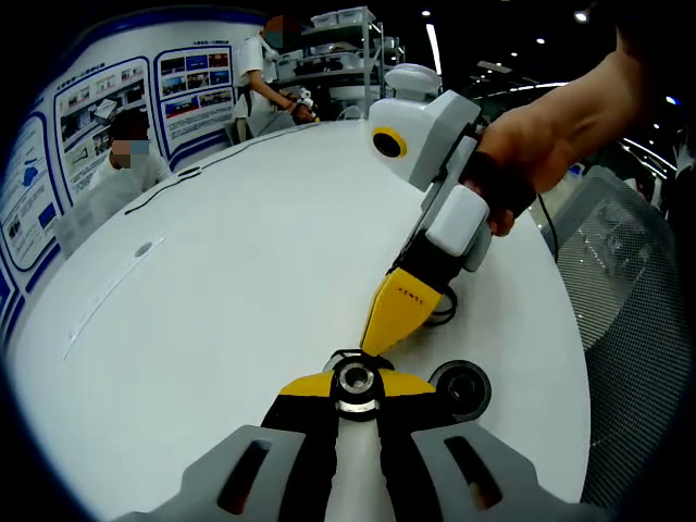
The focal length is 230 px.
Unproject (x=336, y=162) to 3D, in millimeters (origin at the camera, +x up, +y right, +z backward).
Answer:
(239, -37, -491)

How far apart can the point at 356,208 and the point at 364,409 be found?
25.6 cm

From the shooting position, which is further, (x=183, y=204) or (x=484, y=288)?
(x=183, y=204)

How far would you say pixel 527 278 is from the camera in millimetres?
196

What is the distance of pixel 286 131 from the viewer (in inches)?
43.59

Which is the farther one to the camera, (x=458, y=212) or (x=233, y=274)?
(x=233, y=274)

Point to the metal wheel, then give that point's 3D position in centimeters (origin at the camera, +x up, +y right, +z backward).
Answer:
(358, 381), at (-7.1, 0.3, -13.2)

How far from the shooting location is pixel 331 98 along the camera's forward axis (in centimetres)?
211.5

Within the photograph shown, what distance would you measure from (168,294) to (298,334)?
0.555ft

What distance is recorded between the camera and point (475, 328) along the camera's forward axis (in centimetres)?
15.9

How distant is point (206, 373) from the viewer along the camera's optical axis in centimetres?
13.4

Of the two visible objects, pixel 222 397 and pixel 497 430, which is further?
pixel 222 397

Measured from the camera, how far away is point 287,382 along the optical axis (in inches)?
5.32

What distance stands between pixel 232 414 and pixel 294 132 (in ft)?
4.024

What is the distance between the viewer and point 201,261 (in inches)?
9.28

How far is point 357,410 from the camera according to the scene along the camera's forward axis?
0.352 ft

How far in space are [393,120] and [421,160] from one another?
3.3cm

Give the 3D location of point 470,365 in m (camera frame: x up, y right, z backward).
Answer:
(-0.061, 0.072, -0.119)
